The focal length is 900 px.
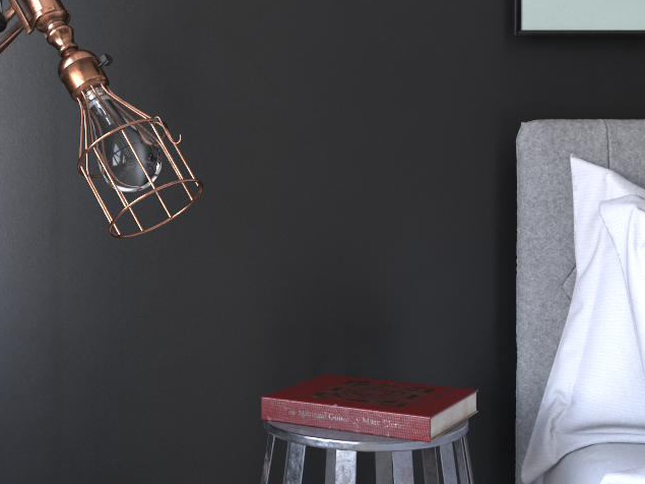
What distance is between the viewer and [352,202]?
235 cm

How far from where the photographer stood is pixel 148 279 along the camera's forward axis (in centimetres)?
233

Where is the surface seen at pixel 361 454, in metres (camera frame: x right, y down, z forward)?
(0.10, 0.55, 2.37)

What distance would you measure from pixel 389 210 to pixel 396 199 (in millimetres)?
34

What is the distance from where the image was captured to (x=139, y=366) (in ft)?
7.67

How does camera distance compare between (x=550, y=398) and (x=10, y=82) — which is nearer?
(x=550, y=398)

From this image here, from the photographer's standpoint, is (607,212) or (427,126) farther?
(427,126)

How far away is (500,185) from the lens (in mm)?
2365

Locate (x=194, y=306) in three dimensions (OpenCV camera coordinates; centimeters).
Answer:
(-33, 17, 234)

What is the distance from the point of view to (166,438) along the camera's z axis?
2349mm

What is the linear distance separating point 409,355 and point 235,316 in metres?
0.47

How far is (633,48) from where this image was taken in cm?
237

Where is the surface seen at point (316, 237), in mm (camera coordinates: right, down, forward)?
(-16, -12, 2348)

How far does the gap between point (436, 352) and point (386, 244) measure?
31cm

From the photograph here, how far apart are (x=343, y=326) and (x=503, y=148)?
0.62 metres

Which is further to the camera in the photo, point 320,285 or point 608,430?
point 320,285

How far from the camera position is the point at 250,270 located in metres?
2.34

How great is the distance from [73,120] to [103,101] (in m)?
0.82

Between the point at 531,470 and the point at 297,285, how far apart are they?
74 cm

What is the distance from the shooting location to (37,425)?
2.33 meters

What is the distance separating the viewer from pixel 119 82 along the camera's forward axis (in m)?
2.31
